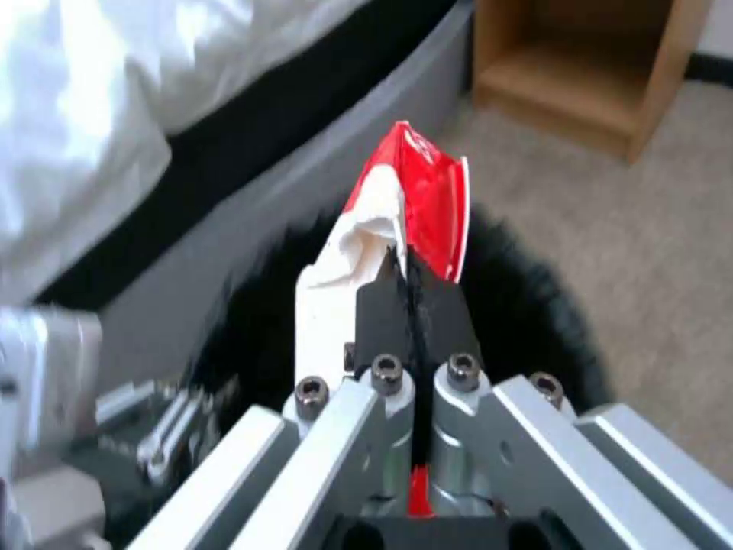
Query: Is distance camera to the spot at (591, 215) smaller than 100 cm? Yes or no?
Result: Yes
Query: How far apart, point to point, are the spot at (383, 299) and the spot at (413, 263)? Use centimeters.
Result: About 2.0 cm
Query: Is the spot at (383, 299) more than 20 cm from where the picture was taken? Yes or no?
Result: No
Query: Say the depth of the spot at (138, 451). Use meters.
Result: About 0.182 m
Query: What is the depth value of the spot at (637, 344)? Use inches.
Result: About 23.4 in
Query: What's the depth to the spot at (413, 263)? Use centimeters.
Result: About 13.5 cm
